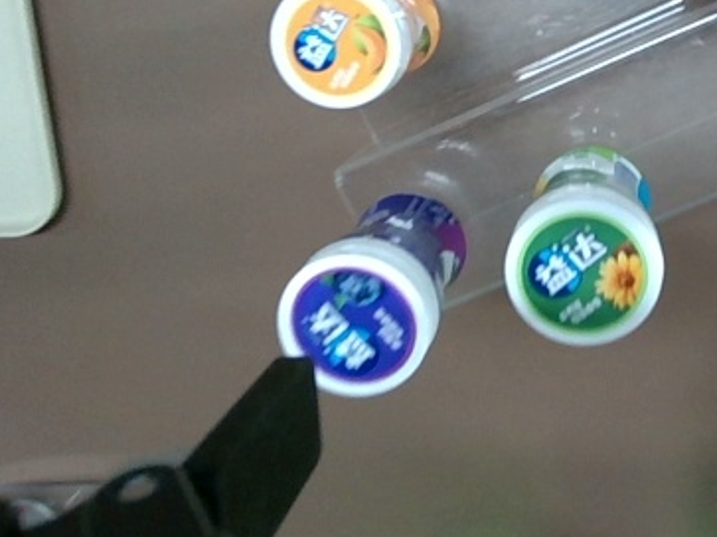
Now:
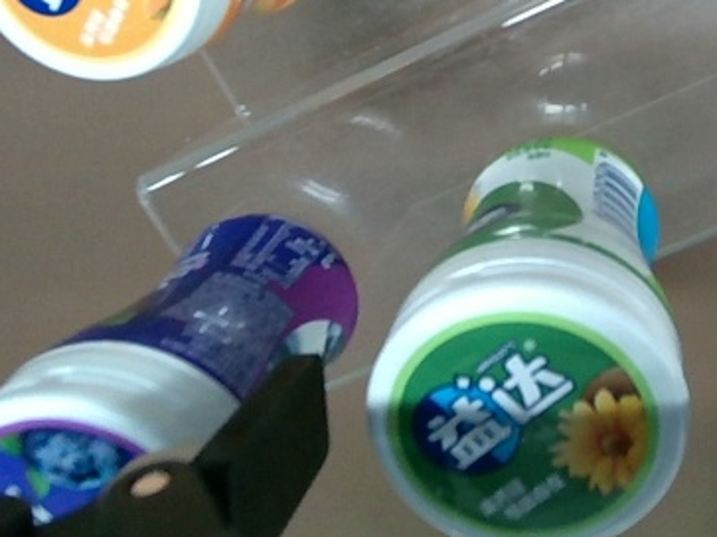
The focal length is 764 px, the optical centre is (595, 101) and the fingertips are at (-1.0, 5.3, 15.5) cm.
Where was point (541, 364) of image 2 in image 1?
[592, 238]
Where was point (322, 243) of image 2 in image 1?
[448, 210]
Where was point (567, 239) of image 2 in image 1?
[603, 186]
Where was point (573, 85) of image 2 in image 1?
[600, 118]
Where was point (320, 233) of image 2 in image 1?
[446, 205]
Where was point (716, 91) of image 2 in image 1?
[685, 123]
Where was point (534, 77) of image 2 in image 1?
[577, 113]
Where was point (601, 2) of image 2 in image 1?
[618, 69]
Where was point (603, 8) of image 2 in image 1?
[619, 73]
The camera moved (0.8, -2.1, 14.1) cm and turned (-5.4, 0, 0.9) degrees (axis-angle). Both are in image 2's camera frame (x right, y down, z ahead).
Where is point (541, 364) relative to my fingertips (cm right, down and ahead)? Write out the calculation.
In image 1: (592, 238)
Lens distortion: small
Corrected for the turn = (592, 238) rotated by (5.4, 0, -0.9) degrees = (594, 165)
Shift in y = 165 − 364 = -199 px
Pixels from centre = 165 − 101 = 64 px
Depth = (focal length × move down − pixels from centre × move ahead) ÷ shift = (764 × (-2.1) − 64 × 14.1) ÷ (-199) = (-1604.4 − 902.4) ÷ (-199) = -2506.8 ÷ (-199) = 12.6 cm
Right of the camera = (x − centre x) × depth ÷ focal length = (541 − 595) × 12.6 ÷ 764 = -0.9 cm
Down from the camera = (y − centre y) × depth ÷ focal length = (364 − 101) × 12.6 ÷ 764 = 4.3 cm
From the fingertips = (right, down, depth) − fingertips = (-0.9, 4.3, 12.6) − (-1.0, 5.3, 15.5) = (0.1, -1.0, -2.9) cm
Would the fingertips close on that exact spot? maybe
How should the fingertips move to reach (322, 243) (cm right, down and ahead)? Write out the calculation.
In image 1: (448, 210)
Lens distortion: small
Corrected for the turn = (448, 210) rotated by (5.4, 0, -0.9) degrees = (450, 140)
Shift in x = 450 − 322 = 128 px
Pixels from centre = 450 − 595 = -145 px
Depth = (focal length × move right − pixels from centre × move ahead) ÷ shift = (764 × 0.8 − (-145) × 14.1) ÷ 128 = (611.2 − (-2044.5)) ÷ 128 = 2655.7 ÷ 128 = 20.7 cm
Right of the camera = (x − centre x) × depth ÷ focal length = (322 − 595) × 20.7 ÷ 764 = -7.4 cm
Down from the camera = (y − centre y) × depth ÷ focal length = (243 − 101) × 20.7 ÷ 764 = 3.8 cm
From the fingertips = (right, down, depth) − fingertips = (-7.4, 3.8, 20.7) − (-1.0, 5.3, 15.5) = (-6.4, -1.5, 5.2) cm
Would the fingertips close on that exact spot? no
